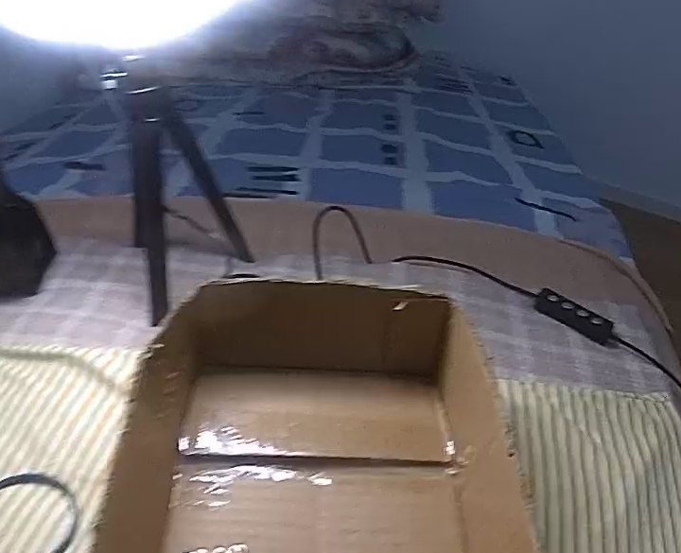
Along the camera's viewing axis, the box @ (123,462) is 23.3 cm out.
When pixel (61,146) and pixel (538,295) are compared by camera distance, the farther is pixel (61,146).
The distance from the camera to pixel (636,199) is 165.5 cm.
